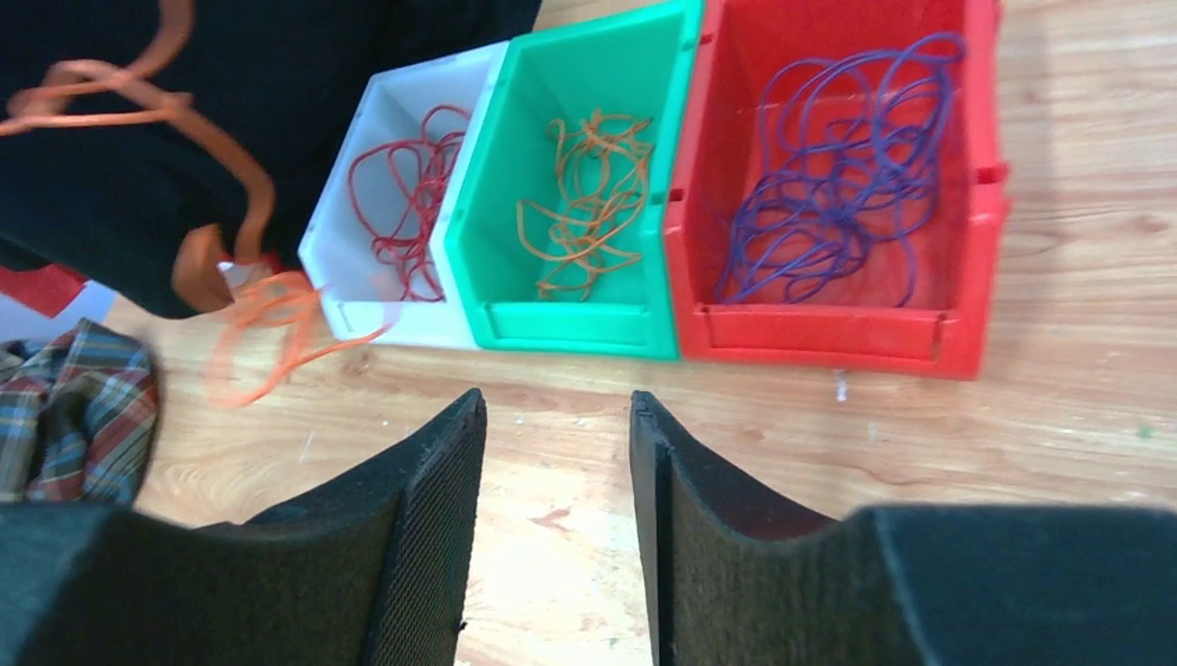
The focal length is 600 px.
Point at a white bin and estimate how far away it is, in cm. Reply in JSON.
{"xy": [455, 79], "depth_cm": 38.5}
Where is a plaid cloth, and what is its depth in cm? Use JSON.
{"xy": [79, 391], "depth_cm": 49.1}
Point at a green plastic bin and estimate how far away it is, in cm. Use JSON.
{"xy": [611, 63], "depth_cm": 34.3}
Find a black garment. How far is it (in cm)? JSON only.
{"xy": [108, 188], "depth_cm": 30.3}
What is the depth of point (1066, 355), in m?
0.239
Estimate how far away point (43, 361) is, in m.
0.524
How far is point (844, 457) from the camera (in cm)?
26.1
